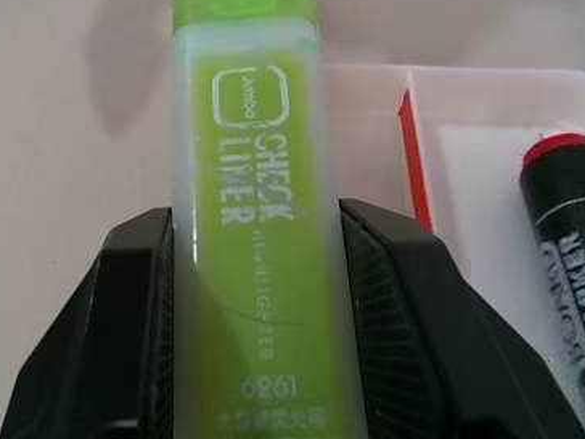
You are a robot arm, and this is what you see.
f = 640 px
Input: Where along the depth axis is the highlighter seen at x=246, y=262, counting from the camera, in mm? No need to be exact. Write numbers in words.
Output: Eighty-six millimetres.
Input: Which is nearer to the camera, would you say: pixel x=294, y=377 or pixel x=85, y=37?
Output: Pixel x=294, y=377.
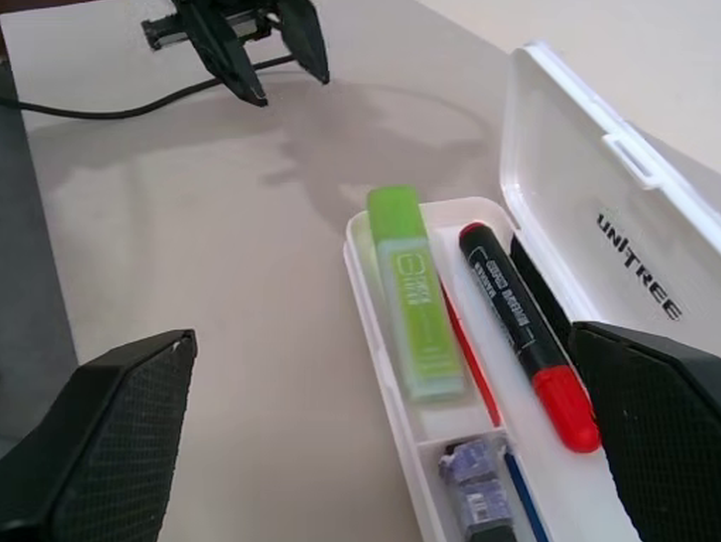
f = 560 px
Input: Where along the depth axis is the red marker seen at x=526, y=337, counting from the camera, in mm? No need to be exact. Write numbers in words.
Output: Two hundred forty-four millimetres.
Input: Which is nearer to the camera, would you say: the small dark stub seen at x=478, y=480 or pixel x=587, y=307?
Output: The small dark stub seen at x=478, y=480.
